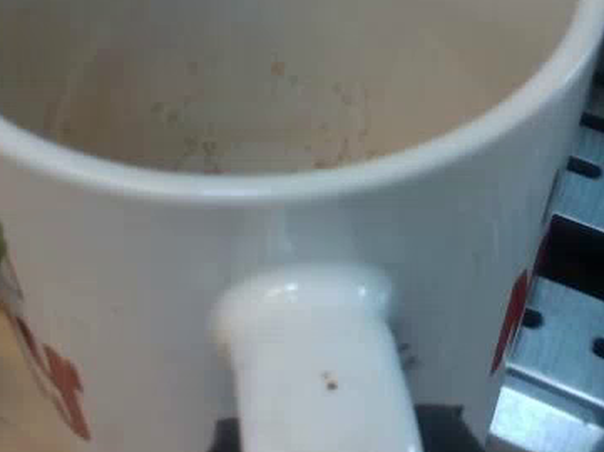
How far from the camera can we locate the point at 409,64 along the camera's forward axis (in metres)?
0.168

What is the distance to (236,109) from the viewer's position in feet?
0.596

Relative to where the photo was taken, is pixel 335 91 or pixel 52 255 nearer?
pixel 52 255

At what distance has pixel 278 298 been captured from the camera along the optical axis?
102 millimetres

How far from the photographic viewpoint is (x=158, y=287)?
10.9 cm

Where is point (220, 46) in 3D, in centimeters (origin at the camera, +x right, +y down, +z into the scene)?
(-1.4, -3.0, 17.3)

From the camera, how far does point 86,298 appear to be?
0.383ft

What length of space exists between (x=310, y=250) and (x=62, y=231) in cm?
2.6

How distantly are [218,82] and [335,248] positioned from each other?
8.1 cm

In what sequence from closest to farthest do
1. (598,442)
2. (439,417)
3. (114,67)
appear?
(439,417) → (114,67) → (598,442)

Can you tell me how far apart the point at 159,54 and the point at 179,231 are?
0.249ft

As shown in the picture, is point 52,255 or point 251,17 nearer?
point 52,255

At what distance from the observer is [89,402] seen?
0.462ft

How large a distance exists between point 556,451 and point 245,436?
0.147m

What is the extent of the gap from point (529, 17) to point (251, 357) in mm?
69

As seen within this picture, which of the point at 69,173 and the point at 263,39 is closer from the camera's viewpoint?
the point at 69,173

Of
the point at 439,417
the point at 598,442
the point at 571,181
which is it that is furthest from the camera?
the point at 571,181

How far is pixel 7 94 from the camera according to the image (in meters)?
0.145

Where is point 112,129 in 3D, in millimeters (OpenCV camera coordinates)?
(-31, -16, 171)

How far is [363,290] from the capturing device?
0.104 metres

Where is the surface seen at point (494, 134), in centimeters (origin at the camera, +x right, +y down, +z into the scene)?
(2.0, -0.9, 10.4)

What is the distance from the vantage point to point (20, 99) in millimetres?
149
